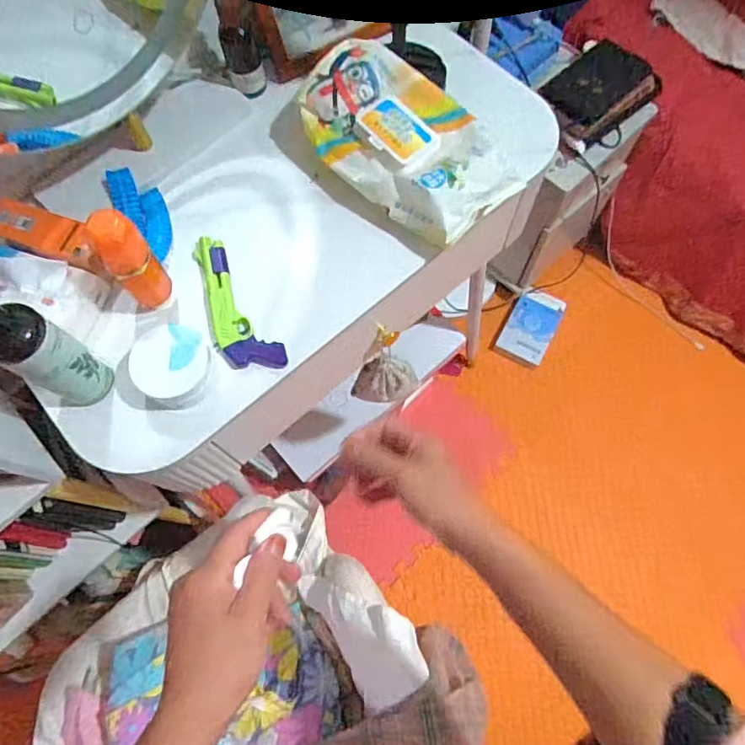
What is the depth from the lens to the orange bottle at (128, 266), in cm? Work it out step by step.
Edges: (94, 212), (158, 308)
Actual span across the line of sight ≈ 11.6 cm
Apparent span = sqrt((158 - 94)^2 + (308 - 212)^2) = 115 px
Focal length ≈ 540 px
Depth = focal length * actual span / apparent span = 540 * 11.6 / 115 = 54.5 cm
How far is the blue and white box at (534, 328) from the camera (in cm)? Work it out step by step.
Edges: (547, 293), (514, 358)
Actual span across the line of sight ≈ 18.5 cm
Apparent span = sqrt((547 - 514)^2 + (358 - 293)^2) = 73 px
Depth = focal length * actual span / apparent span = 540 * 18.5 / 73 = 136.8 cm
